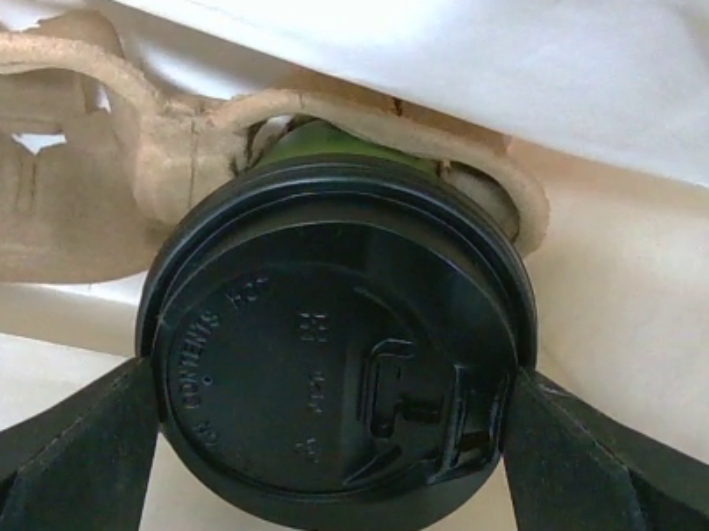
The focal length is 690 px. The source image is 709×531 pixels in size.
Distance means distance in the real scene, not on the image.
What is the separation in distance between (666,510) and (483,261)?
71mm

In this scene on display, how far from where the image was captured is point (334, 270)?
13.1 cm

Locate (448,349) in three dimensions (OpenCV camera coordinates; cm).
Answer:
(1.8, 1.6, 13.4)

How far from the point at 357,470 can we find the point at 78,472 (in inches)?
2.47

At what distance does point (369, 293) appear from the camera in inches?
5.19

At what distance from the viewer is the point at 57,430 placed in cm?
9.9

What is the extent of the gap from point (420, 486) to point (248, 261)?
60 mm

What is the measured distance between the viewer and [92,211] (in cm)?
22.6

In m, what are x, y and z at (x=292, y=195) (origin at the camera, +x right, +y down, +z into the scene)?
(-0.012, -0.014, 0.138)

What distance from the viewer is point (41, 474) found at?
0.087 metres

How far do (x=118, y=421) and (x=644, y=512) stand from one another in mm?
84

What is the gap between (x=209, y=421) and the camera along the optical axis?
140mm

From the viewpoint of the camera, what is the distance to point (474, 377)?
13.6cm

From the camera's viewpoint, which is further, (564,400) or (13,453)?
(564,400)

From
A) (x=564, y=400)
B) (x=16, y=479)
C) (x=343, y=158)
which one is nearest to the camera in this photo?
(x=16, y=479)

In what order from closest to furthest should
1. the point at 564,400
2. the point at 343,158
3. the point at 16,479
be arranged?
the point at 16,479, the point at 564,400, the point at 343,158

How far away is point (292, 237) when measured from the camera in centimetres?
13.0

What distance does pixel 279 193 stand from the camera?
137 mm

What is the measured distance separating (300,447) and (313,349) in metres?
0.023

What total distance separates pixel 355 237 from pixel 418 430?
0.138 feet

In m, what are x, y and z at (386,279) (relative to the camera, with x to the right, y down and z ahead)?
(0.006, 0.003, 0.131)

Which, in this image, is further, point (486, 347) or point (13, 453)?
point (486, 347)

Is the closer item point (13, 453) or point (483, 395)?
point (13, 453)
